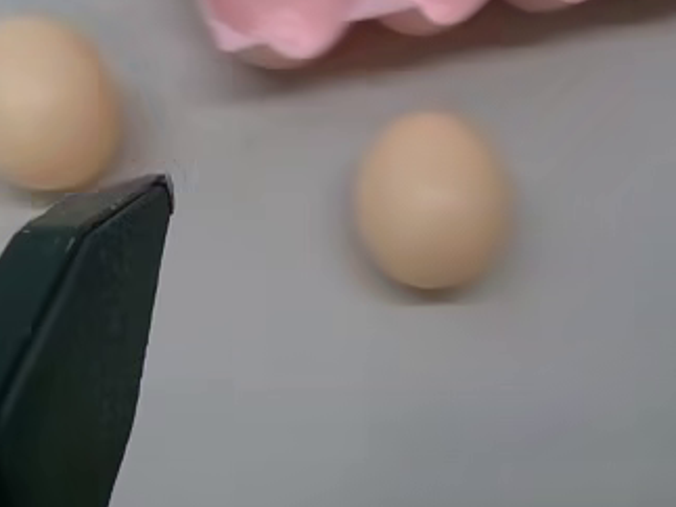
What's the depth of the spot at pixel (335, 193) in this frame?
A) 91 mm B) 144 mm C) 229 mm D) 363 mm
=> C
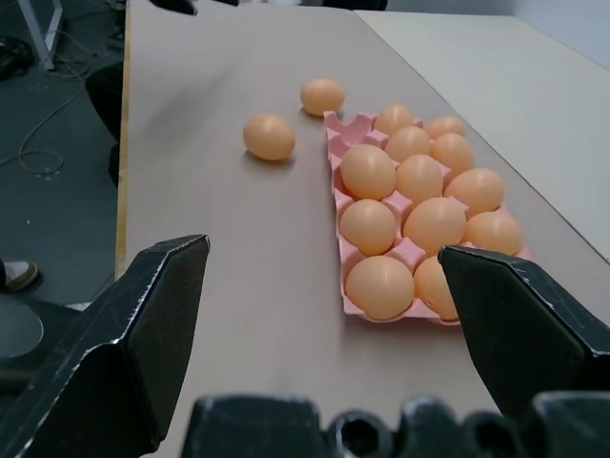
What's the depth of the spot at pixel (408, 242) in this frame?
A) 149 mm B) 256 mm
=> B
